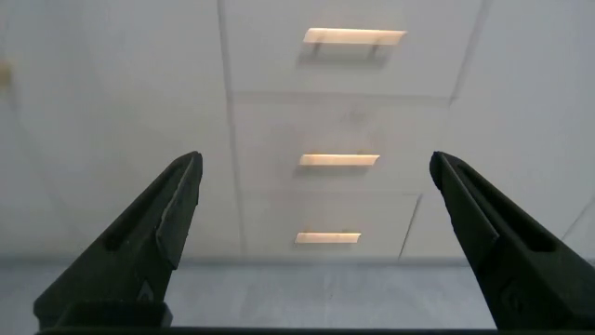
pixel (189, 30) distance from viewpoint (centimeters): 47.1
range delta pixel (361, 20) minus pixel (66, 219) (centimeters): -26.4
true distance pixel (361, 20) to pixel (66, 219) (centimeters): 79.5
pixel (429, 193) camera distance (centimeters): 68.3
